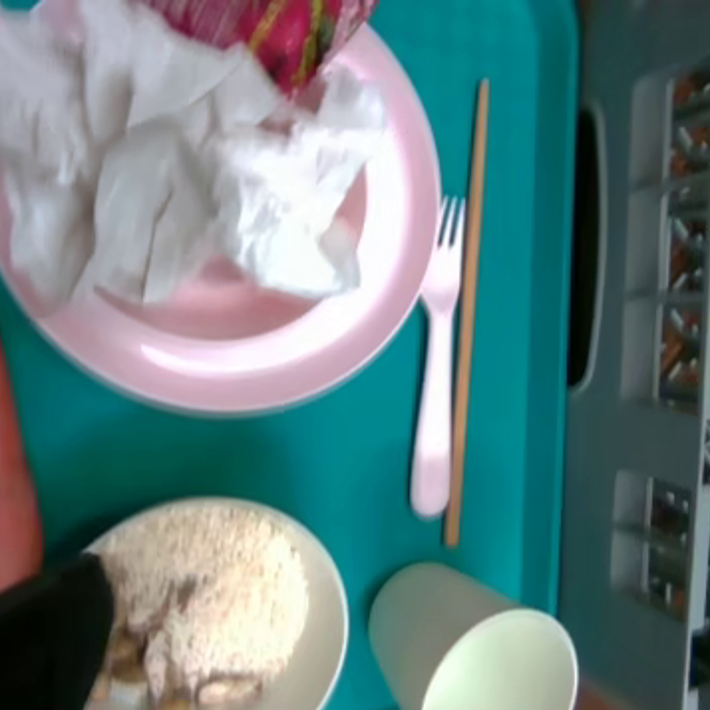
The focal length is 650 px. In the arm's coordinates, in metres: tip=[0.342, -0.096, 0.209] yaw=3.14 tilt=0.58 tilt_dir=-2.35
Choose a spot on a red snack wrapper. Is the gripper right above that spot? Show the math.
Red snack wrapper: at (295, 30)
Spot straight below the gripper: (218, 418)
Gap right in the picture ≈ 0.019 m
Gap up in the picture ≈ 0.139 m
Picture right, in the arm's axes = (cos(yaw), sin(yaw)) = (cos(3.14), sin(3.14)) = (-1.000, 0.002)
Picture up, in the arm's axes = (-sin(yaw), cos(yaw)) = (-0.002, -1.000)
Move = gap right × picture right + gap up × picture up = 0.019 × (-1.000, 0.002) + 0.139 × (-0.002, -1.000) = (-0.019, -0.139) m
Goal = tip + move = (0.342, -0.096) + (-0.019, -0.139) = (0.323, -0.235) m
Distance to move = √((-0.019)² + (-0.139)²) = 0.140 m
Lined up (within 0.02 m)? 0.140 ≥ 0.02, so no
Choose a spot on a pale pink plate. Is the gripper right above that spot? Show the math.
Pale pink plate: at (241, 349)
Spot straight below the gripper: (218, 418)
Gap right in the picture ≈ 0.012 m
Gap up in the picture ≈ 0.028 m
Picture right, in the arm's axes = (cos(yaw), sin(yaw)) = (cos(3.14), sin(3.14)) = (-1.000, 0.002)
Picture up, in the arm's axes = (-sin(yaw), cos(yaw)) = (-0.002, -1.000)
Move = gap right × picture right + gap up × picture up = 0.012 × (-1.000, 0.002) + 0.028 × (-0.002, -1.000) = (-0.012, -0.028) m
Goal = tip + move = (0.342, -0.096) + (-0.012, -0.028) = (0.330, -0.124) m
Distance to move = √((-0.012)² + (-0.028)²) = 0.030 m
Lined up (within 0.02 m)? 0.030 ≥ 0.02, so no
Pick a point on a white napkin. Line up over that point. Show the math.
White napkin: at (176, 170)
Spot straight below the gripper: (218, 418)
Gap right in the picture ≈ -0.022 m
Gap up in the picture ≈ 0.083 m
Picture right, in the arm's axes = (cos(yaw), sin(yaw)) = (cos(3.14), sin(3.14)) = (-1.000, 0.002)
Picture up, in the arm's axes = (-sin(yaw), cos(yaw)) = (-0.002, -1.000)
Move = gap right × picture right + gap up × picture up = -0.022 × (-1.000, 0.002) + 0.083 × (-0.002, -1.000) = (0.022, -0.083) m
Goal = tip + move = (0.342, -0.096) + (0.022, -0.083) = (0.364, -0.179) m
Distance to move = √(0.022² + (-0.083)²) = 0.086 m
Lined up before moving (within 0.02 m)? 0.086 ≥ 0.02, so no
